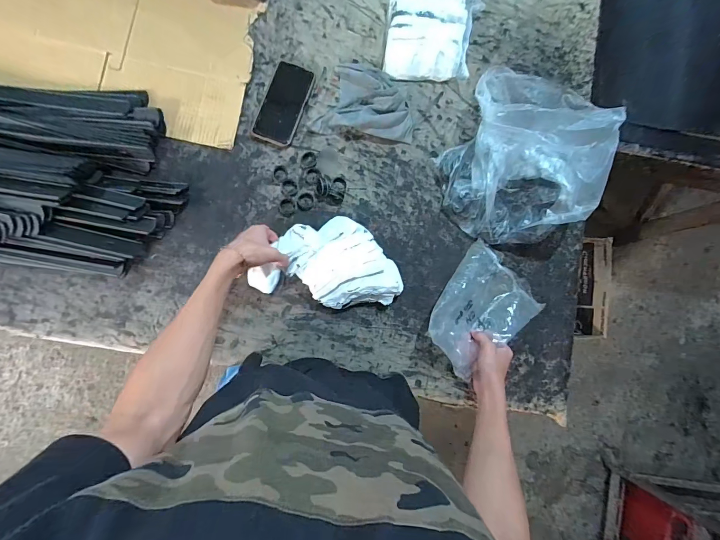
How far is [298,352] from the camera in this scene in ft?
2.066

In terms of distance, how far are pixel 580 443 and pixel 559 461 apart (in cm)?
12.9

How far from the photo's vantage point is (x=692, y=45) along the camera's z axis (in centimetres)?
70.7

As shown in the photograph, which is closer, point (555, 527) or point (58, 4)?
point (58, 4)

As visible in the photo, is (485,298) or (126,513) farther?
(485,298)

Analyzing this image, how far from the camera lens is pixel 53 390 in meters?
1.294

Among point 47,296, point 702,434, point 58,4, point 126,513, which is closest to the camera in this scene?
point 126,513

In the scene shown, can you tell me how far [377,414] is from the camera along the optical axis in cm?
35.3

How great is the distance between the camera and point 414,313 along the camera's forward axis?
657 mm

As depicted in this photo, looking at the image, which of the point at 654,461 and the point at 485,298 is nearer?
the point at 485,298

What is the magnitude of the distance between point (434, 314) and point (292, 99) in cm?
49.0

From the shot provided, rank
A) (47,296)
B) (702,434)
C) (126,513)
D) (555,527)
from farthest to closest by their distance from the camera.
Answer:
1. (702,434)
2. (555,527)
3. (47,296)
4. (126,513)

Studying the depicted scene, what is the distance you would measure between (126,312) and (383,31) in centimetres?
74.2

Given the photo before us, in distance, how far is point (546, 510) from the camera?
1475 millimetres

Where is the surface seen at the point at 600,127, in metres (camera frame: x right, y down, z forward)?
(0.415, -0.246, 0.584)

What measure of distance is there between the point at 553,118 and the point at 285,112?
49.0 centimetres

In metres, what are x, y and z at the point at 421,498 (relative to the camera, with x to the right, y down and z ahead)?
(0.043, 0.161, 0.238)

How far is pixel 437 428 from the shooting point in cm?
144.5

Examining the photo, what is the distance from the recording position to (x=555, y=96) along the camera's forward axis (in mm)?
645

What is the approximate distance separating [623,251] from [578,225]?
116.5cm

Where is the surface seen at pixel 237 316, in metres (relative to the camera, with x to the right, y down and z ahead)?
(-0.228, 0.087, 0.631)

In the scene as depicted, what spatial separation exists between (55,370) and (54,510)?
5.073ft

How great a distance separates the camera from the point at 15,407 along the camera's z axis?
4.173 ft
